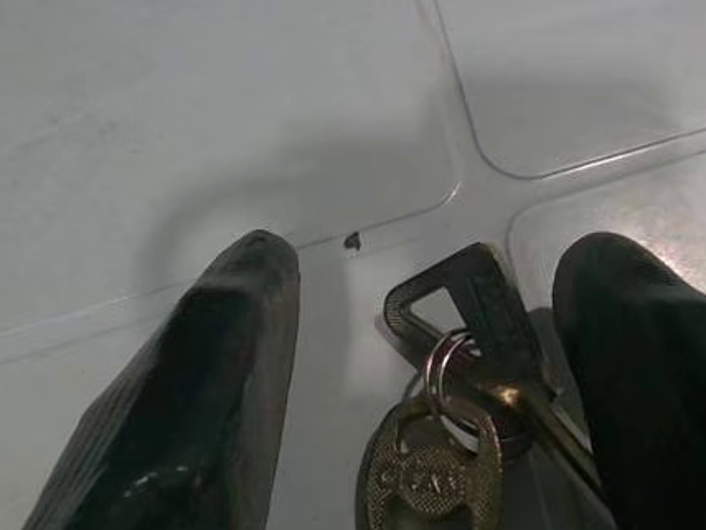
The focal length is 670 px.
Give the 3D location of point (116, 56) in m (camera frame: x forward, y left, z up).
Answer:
(0.149, 0.053, 0.047)

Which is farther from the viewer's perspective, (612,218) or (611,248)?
(612,218)

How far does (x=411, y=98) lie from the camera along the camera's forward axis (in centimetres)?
13.7

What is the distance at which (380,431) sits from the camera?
10.4 cm

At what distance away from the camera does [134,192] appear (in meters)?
0.132

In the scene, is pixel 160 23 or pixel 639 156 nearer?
pixel 639 156

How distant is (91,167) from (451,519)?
0.313ft

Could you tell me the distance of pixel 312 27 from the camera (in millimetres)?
149

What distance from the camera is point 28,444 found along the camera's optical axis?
0.362ft

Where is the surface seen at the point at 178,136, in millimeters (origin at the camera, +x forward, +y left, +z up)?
(137, 36, 26)

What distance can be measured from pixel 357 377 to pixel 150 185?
0.188 ft

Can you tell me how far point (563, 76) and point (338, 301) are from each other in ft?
0.222

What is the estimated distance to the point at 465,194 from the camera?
0.125m

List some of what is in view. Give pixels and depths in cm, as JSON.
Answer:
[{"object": "keys", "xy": [454, 431], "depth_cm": 10.1}]

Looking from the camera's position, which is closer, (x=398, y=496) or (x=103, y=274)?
(x=398, y=496)

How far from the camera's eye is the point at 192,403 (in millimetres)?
64

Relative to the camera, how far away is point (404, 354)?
11.3cm

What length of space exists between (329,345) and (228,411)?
0.159 feet
